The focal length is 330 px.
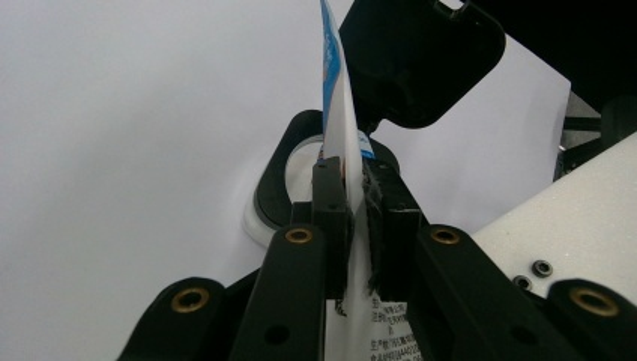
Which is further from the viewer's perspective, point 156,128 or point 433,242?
point 156,128

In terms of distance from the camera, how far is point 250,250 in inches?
9.34

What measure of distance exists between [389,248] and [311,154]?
0.393ft

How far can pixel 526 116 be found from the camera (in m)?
0.38

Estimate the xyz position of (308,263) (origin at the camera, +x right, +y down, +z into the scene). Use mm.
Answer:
(-2, 17, 66)

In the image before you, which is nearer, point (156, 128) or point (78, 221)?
point (78, 221)

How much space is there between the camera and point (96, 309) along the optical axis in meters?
0.20

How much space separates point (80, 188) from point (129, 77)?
0.09 m

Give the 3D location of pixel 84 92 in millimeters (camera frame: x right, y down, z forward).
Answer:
(-168, -63, 232)

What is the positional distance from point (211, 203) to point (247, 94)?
98 mm

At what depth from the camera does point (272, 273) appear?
6.3 centimetres

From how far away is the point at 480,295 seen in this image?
57 mm

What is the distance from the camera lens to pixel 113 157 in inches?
8.88

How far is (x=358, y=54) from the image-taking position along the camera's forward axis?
17.0 centimetres

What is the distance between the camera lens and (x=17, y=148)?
209 mm

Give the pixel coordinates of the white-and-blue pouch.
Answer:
[341,142]

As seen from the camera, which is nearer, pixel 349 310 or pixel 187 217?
pixel 349 310

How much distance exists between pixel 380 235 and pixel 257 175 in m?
0.18
